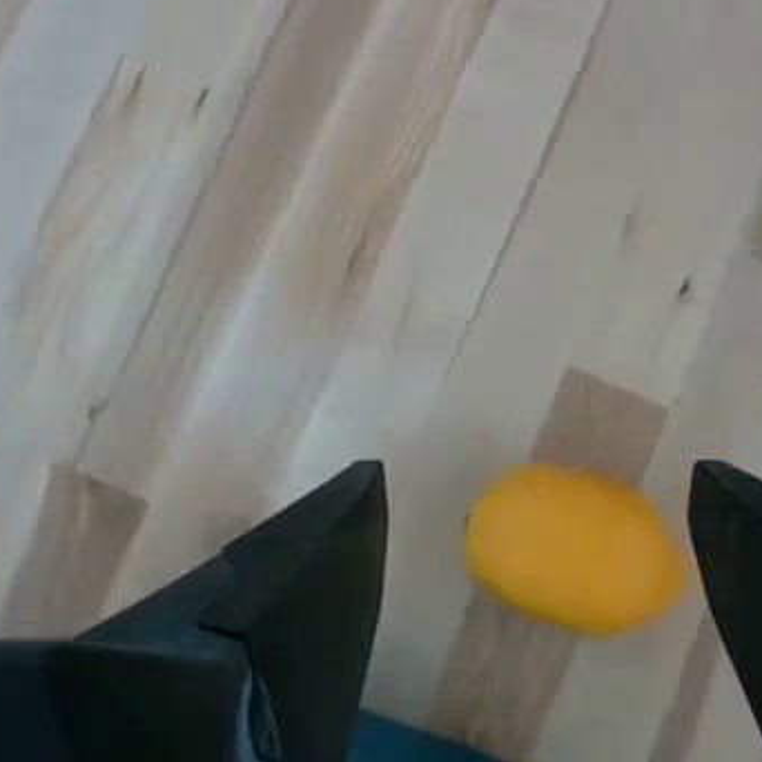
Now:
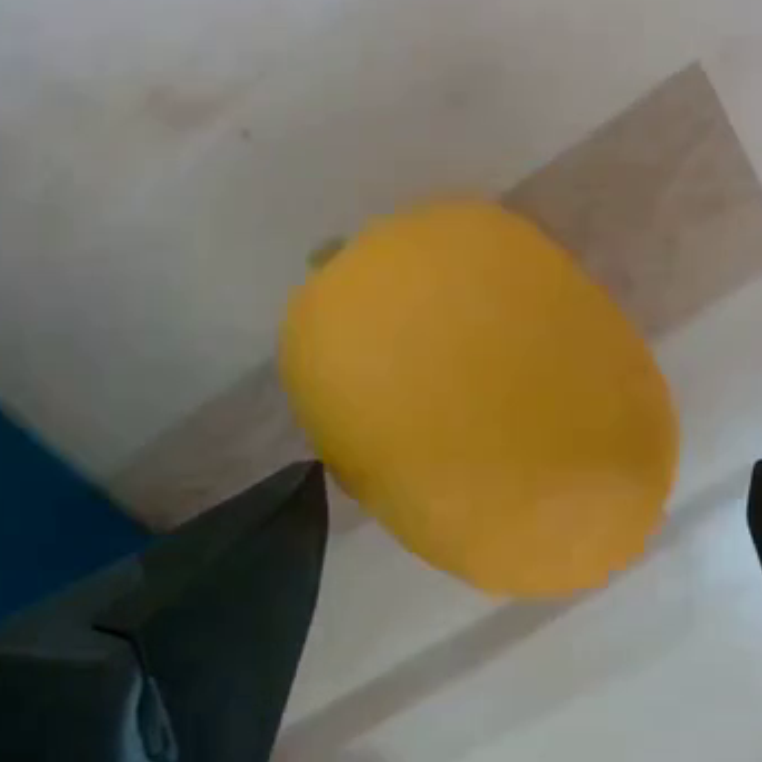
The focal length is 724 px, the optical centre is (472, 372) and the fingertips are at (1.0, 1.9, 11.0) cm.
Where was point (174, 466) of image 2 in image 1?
[456, 698]
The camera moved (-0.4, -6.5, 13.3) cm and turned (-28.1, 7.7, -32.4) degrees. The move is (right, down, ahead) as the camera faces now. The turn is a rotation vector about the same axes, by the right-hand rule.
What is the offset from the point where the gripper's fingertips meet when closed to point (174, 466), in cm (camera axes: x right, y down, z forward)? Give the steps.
Match in image 1: (456, 698)
Lens distortion: small
Corrected for the turn = (456, 698) rotated by (28.1, -7.7, 32.4) degrees = (298, 261)
Disparity in y = 261 - 466 = -205 px
Pixels from centre = 261 - 372 = -111 px
Depth = (focal length * move down - pixels from centre * move ahead) / disparity = (724 * (-6.5) - (-111) * 13.3) / (-205) = (-4706 - (-1476.3)) / (-205) = -3229.7 / (-205) = 15.8 cm
Right of the camera = (x - centre x) * depth / focal length = (174 - 472) * 15.8 / 724 = -6.5 cm
Down from the camera = (y - centre y) * depth / focal length = (466 - 372) * 15.8 / 724 = 2.1 cm
From the fingertips = (right, down, depth) - fingertips = (-6.5, 2.1, 15.8) - (1.0, 1.9, 11.0) = (-7.5, 0.2, 4.8) cm
Is that point where the fingertips would close? no
